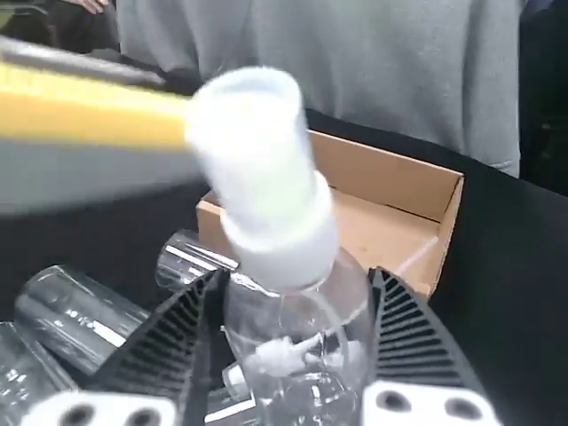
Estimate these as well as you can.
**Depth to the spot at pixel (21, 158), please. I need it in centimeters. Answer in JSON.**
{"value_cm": 39.0}

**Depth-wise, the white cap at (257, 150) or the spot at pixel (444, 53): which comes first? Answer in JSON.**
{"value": "white cap at (257, 150)"}

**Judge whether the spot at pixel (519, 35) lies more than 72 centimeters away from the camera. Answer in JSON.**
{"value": false}

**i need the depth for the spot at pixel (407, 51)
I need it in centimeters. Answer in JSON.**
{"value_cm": 42.1}

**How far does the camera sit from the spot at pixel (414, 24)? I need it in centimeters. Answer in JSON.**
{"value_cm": 39.8}

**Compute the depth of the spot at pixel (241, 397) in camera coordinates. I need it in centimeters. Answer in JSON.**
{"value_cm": 20.5}

